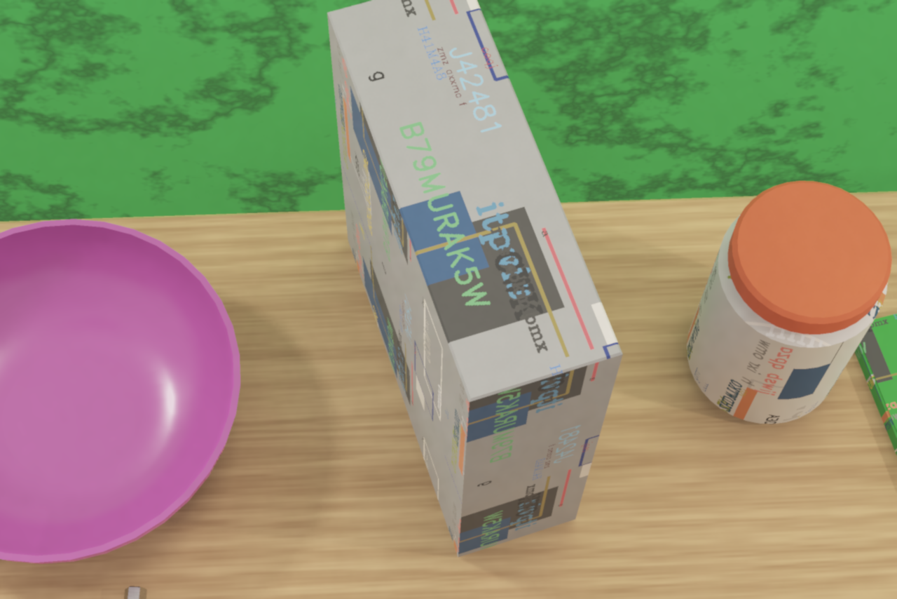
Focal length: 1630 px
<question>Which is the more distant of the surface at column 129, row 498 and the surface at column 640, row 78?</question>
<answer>the surface at column 640, row 78</answer>
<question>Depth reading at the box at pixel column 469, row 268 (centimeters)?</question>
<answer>~59.2cm</answer>
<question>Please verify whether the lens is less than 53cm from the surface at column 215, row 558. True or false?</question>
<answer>false</answer>
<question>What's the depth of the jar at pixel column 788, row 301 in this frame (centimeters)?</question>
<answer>~67.7cm</answer>
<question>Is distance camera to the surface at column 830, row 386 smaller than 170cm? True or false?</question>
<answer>true</answer>
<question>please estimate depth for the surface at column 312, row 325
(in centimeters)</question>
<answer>~79.8cm</answer>
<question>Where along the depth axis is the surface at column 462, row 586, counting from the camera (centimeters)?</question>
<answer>~74.5cm</answer>
